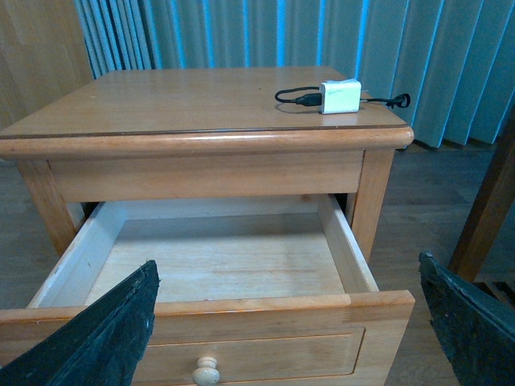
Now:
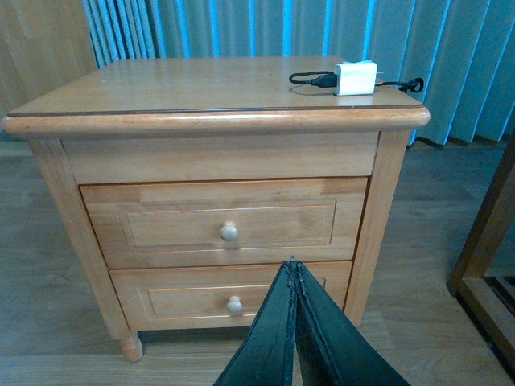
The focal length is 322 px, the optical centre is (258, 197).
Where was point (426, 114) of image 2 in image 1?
[410, 134]
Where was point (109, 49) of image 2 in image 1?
[103, 55]
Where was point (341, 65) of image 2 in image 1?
[325, 84]
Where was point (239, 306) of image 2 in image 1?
hidden
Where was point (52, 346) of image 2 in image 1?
hidden
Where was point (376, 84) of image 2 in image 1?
[362, 101]
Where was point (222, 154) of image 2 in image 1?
[208, 173]
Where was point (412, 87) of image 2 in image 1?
[398, 103]
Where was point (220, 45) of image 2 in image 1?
[214, 50]
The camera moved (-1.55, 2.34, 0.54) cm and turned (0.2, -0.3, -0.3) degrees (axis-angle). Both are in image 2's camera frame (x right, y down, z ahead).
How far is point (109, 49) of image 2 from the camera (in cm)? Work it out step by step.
Same point in image 1: (103, 55)
Lens distortion: small
Without the rotation = (103, 55) rotated by (-0.2, 0.3, 0.3) degrees = (106, 56)
Parallax in y = 56 - 49 = 7 px, too small to triangulate
Depth by eye: about 131.9 cm
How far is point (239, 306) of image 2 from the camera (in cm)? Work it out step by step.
Same point in image 1: hidden, so can't triangulate
Depth by eye: about 52.0 cm
